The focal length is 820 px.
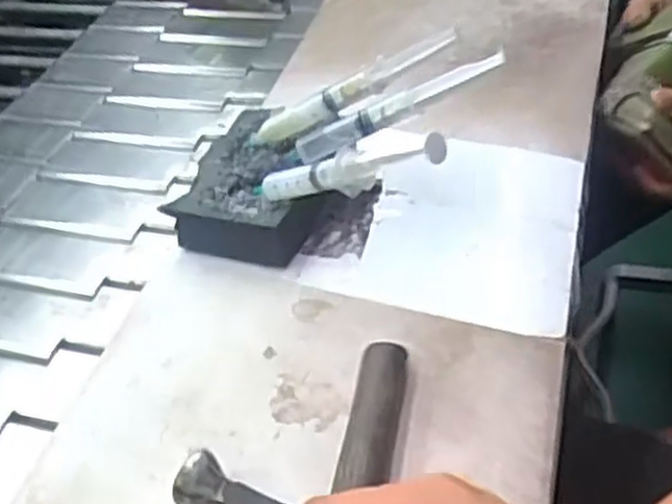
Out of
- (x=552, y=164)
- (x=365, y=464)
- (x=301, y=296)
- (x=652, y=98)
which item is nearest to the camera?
(x=365, y=464)

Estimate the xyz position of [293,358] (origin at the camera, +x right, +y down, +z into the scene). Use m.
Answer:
(-0.024, 0.059, 0.451)

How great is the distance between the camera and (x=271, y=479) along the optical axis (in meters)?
0.394

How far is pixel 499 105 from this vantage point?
61.7 cm

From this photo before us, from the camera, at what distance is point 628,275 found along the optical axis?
1.390m

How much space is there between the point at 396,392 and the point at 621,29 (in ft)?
1.671

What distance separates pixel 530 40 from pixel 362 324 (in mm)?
340

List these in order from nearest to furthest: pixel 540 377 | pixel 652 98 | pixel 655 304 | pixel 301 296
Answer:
pixel 540 377, pixel 301 296, pixel 652 98, pixel 655 304

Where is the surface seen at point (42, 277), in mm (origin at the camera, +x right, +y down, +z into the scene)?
(-221, 19, 607)

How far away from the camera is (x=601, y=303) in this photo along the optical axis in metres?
1.385

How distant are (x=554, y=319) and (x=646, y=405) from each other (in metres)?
1.051

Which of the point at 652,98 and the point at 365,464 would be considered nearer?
the point at 365,464

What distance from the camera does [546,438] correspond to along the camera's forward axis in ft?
1.330

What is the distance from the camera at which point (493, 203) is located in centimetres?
53.8

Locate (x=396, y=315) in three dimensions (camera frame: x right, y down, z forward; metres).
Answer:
(0.034, 0.036, 0.470)

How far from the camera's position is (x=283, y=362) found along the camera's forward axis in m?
0.450

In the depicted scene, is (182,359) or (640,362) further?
(640,362)

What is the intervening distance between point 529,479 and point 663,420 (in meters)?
1.137

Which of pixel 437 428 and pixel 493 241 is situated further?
pixel 493 241

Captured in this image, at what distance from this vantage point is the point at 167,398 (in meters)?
0.433

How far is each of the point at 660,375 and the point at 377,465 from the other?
1163 millimetres

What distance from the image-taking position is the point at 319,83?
717 millimetres

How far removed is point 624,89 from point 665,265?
808 mm
